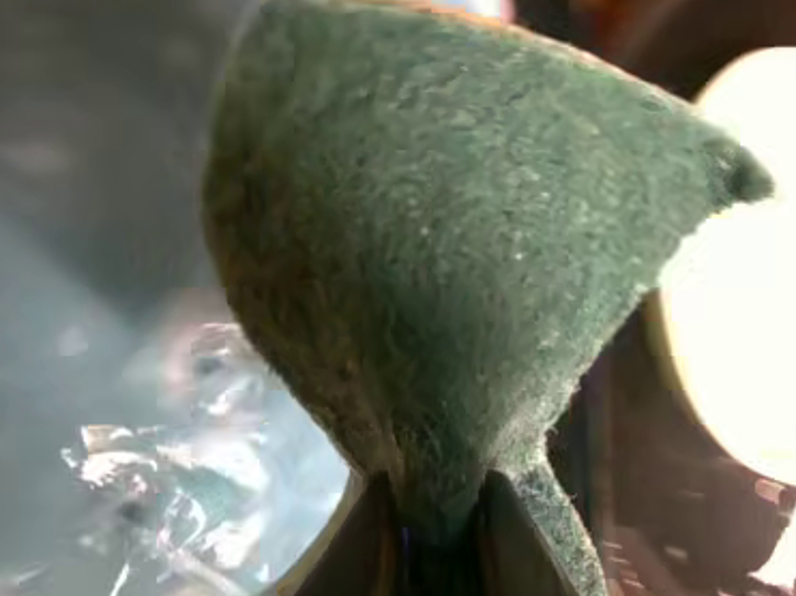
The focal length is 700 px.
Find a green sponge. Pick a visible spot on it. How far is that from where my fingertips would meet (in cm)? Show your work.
Where the fingertips would meet: pixel (428, 508), depth ≈ 9.5 cm
Green sponge: pixel (462, 187), depth ≈ 8.4 cm
Ahead = object depth - fingertip depth = 8.4 - 9.5 = -1.1 cm
Right of the fingertips ≈ 0.4 cm
Down from the fingertips ≈ -4.3 cm
Total distance = √(ahead² + right² + down²) = √((-1.1)² + 0.4² + (-4.3)²) = 4.5 cm
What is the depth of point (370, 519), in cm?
7.6
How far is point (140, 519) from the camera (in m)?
0.184
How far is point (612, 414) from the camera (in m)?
0.267
